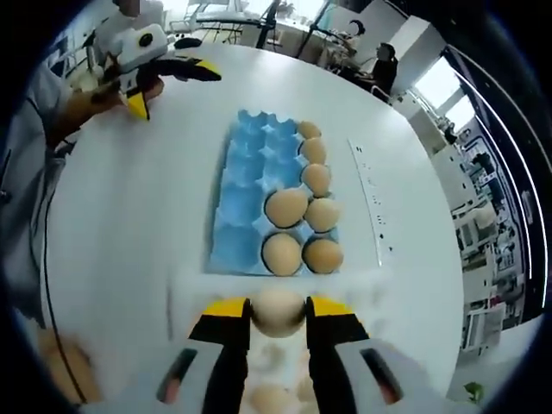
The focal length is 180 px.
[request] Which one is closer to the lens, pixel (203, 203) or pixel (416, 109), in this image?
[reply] Pixel (203, 203) is nearer the lens.
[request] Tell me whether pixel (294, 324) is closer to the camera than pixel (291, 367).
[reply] yes
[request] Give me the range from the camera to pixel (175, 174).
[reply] Depth: 8.1 inches.
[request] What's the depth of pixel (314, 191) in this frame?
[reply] The depth is 8.7 inches.
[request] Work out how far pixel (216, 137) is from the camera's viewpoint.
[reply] Close to 9.8 inches.
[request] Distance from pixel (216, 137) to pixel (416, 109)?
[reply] approx 122.8 inches
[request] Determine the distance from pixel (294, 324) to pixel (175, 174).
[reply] About 8.6 inches.
